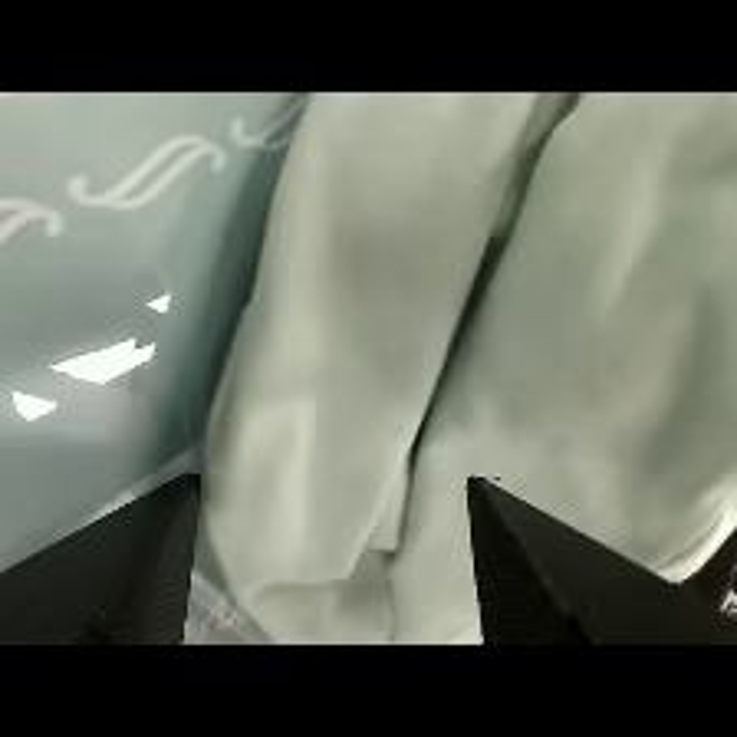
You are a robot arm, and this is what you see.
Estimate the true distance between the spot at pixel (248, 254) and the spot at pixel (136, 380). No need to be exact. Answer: Roughly 3 centimetres.
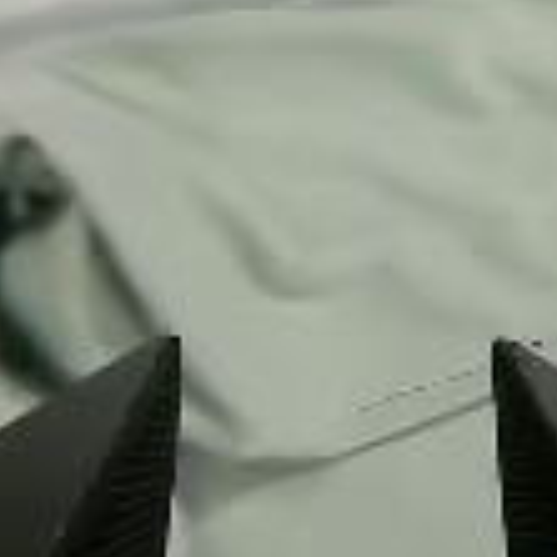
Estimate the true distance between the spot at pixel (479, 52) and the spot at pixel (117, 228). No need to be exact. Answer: Roughly 12 centimetres.
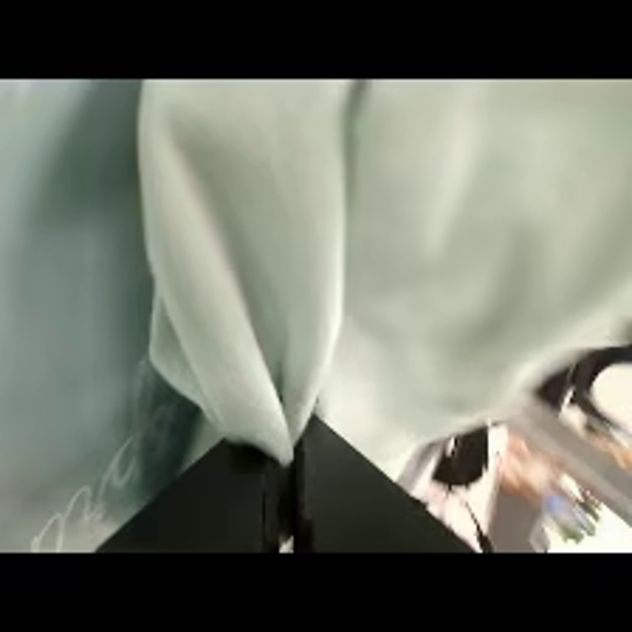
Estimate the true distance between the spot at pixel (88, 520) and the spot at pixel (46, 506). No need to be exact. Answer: Roughly 2 centimetres.
